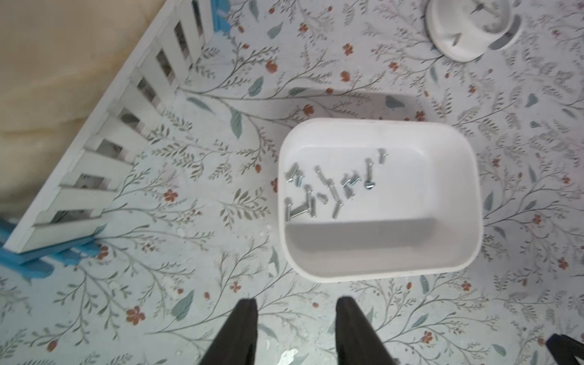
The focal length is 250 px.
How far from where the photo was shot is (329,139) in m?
0.320

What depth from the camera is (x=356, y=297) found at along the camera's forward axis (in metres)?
0.328

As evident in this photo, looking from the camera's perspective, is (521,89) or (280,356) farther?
(521,89)

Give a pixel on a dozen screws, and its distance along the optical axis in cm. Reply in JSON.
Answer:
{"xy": [328, 190], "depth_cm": 33.2}

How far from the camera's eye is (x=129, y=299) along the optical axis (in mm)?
293

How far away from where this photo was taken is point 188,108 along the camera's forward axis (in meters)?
0.316

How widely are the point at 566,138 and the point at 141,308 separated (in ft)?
2.145

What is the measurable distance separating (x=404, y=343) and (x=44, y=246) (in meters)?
0.394

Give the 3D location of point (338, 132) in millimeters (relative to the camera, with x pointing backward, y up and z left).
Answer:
(-303, 57, -56)

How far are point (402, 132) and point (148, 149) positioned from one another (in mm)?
306

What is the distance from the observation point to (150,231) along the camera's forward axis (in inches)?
11.82

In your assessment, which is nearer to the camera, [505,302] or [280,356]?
[280,356]

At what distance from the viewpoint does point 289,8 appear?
1.119 ft

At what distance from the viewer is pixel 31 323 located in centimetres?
27.8

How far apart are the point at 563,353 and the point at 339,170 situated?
0.933 feet

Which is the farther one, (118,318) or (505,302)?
(505,302)

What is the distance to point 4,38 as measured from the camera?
197mm

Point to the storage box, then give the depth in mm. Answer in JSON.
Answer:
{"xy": [379, 268], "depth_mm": 284}

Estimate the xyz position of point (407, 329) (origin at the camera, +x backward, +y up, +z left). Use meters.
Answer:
(-0.335, -0.179, -0.152)
